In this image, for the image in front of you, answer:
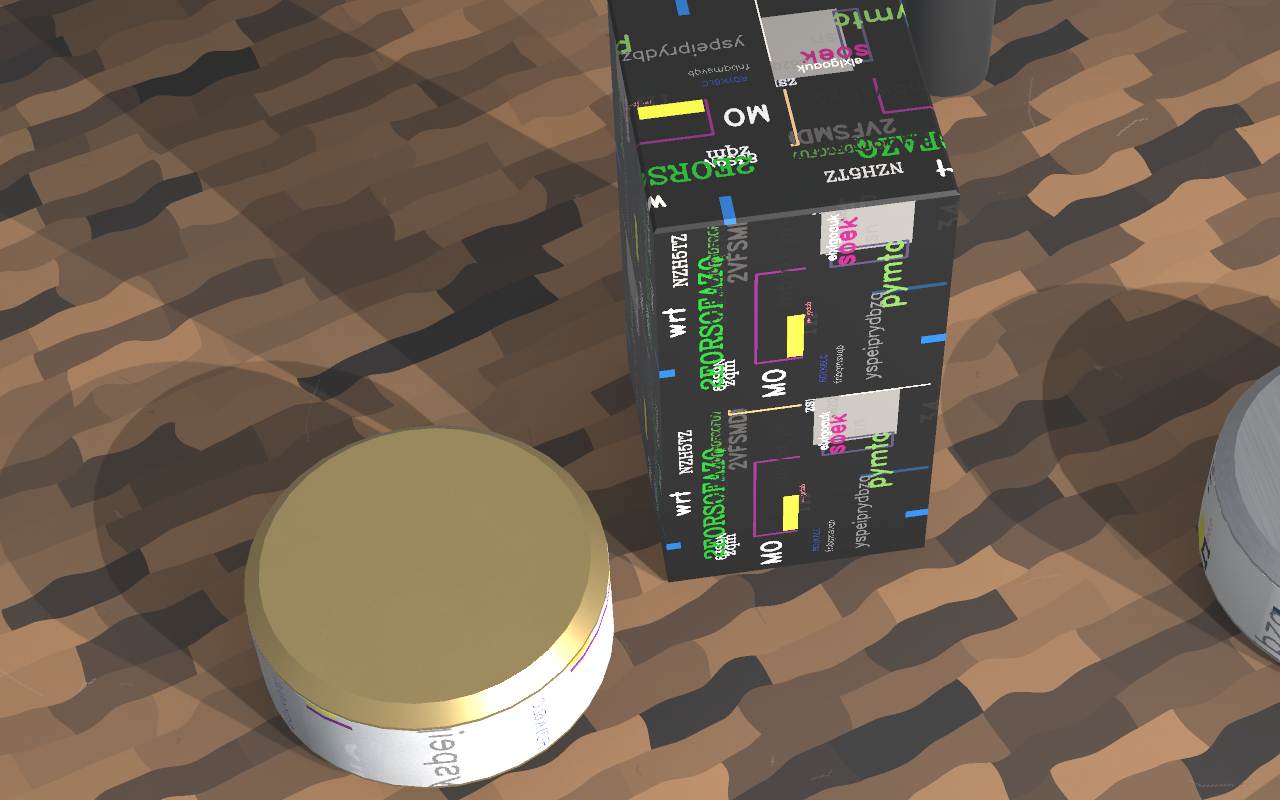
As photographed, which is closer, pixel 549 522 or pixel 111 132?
pixel 549 522

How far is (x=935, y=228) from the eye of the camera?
0.521 m

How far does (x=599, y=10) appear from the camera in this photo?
738 millimetres

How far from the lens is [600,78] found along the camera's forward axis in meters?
0.720

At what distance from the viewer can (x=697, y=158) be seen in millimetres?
521

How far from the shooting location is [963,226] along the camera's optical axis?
680mm

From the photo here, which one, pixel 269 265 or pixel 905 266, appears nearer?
pixel 905 266

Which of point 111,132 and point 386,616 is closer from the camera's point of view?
point 386,616

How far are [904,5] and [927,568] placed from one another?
0.173 metres

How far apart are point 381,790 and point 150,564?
9.0cm

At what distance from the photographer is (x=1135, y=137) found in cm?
69.9

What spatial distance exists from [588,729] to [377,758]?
0.171 ft

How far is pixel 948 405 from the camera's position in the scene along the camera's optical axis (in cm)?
64.3

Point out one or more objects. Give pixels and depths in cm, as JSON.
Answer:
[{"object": "can", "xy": [431, 605], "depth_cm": 56.8}]

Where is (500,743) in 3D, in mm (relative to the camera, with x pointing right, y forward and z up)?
(-32, 565, -78)

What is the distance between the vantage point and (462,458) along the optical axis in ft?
1.946

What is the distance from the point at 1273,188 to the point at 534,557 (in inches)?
9.70

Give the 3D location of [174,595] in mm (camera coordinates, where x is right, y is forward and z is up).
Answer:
(-115, 614, -48)
